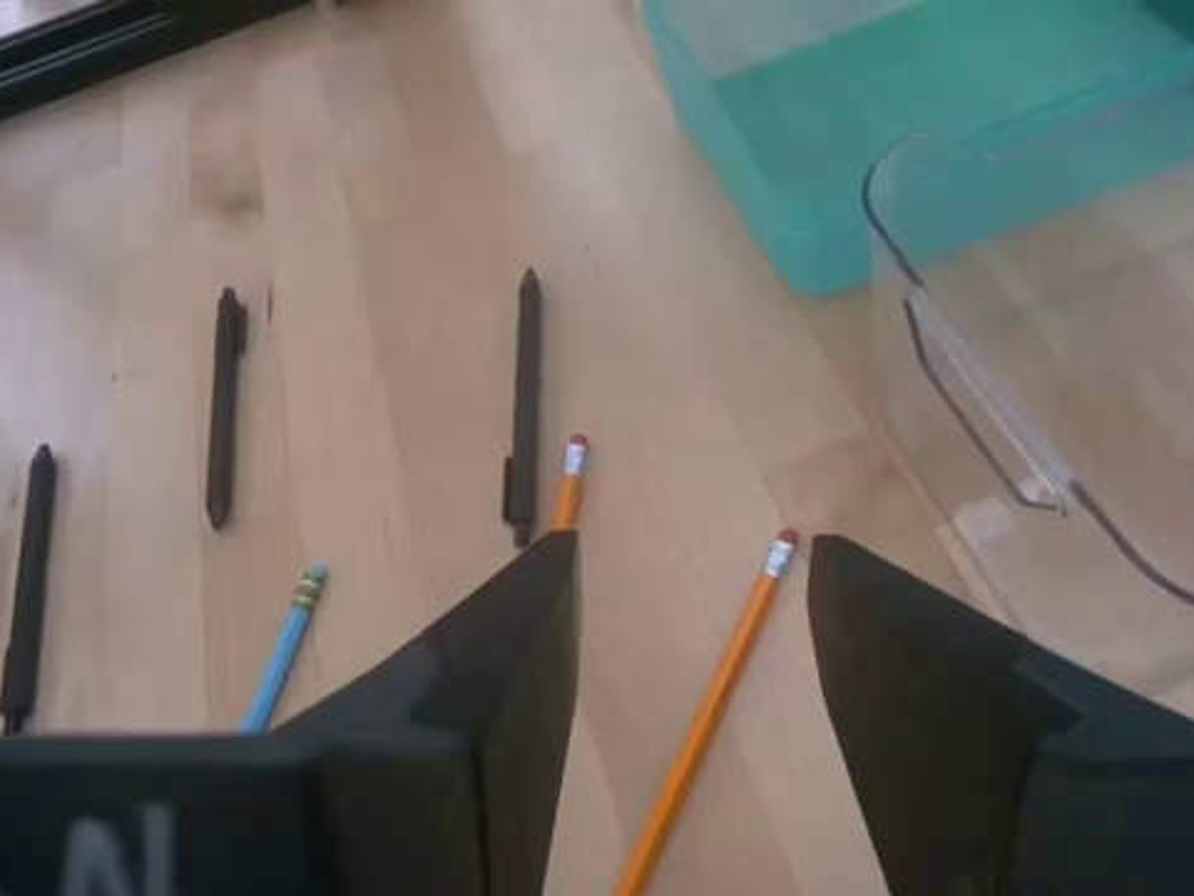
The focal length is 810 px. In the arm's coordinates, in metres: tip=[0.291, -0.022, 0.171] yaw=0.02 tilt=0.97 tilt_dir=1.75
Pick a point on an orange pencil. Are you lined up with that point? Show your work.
Orange pencil: at (682, 775)
Spot straight below the gripper: (778, 816)
Error right in the image ≈ -0.030 m
Error up in the image ≈ 0.013 m
Image right, in the arm's axes = (cos(yaw), sin(yaw)) = (cos(0.02), sin(0.02)) = (1.000, 0.020)
Image up, in the arm's axes = (-sin(yaw), cos(yaw)) = (-0.020, 1.000)
Move = error right * image right + error up * image up = -0.030 * (1.000, 0.020) + 0.013 * (-0.020, 1.000) = (-0.030, 0.012) m
New position = tip + move = (0.291, -0.022) + (-0.030, 0.012) = (0.261, -0.010) m
Distance to move = sqrt((-0.030)^2 + 0.012^2) = 0.032 m
Lined up (within 0.02 m)? 0.032 >= 0.02, so no
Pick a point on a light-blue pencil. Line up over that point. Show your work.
Light-blue pencil: at (312, 586)
Spot straight below the gripper: (778, 816)
Error right in the image ≈ -0.177 m
Error up in the image ≈ 0.090 m
Image right, in the arm's axes = (cos(yaw), sin(yaw)) = (cos(0.02), sin(0.02)) = (1.000, 0.020)
Image up, in the arm's axes = (-sin(yaw), cos(yaw)) = (-0.020, 1.000)
Move = error right * image right + error up * image up = -0.177 * (1.000, 0.020) + 0.090 * (-0.020, 1.000) = (-0.179, 0.086) m
New position = tip + move = (0.291, -0.022) + (-0.179, 0.086) = (0.112, 0.064) m
Distance to move = sqrt((-0.179)^2 + 0.086^2) = 0.199 m
Lined up before moving (within 0.02 m)? 0.199 >= 0.02, so no
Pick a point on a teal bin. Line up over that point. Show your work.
Teal bin: at (809, 78)
Spot straight below the gripper: (778, 816)
Error right in the image ≈ 0.052 m
Error up in the image ≈ 0.360 m
Image right, in the arm's axes = (cos(yaw), sin(yaw)) = (cos(0.02), sin(0.02)) = (1.000, 0.020)
Image up, in the arm's axes = (-sin(yaw), cos(yaw)) = (-0.020, 1.000)
Move = error right * image right + error up * image up = 0.052 * (1.000, 0.020) + 0.360 * (-0.020, 1.000) = (0.045, 0.361) m
New position = tip + move = (0.291, -0.022) + (0.045, 0.361) = (0.336, 0.339) m
Distance to move = sqrt(0.045^2 + 0.361^2) = 0.364 m
Lined up before moving (within 0.02 m)? 0.364 >= 0.02, so no
